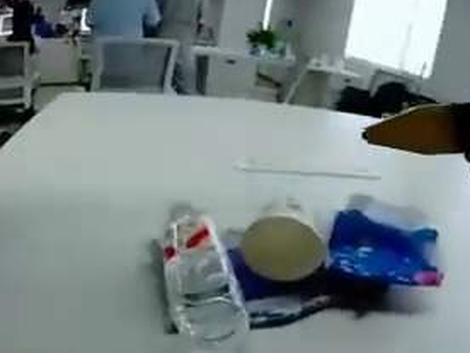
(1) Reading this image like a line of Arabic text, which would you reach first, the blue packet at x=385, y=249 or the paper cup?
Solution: the blue packet
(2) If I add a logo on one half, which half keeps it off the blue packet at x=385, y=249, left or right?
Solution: left
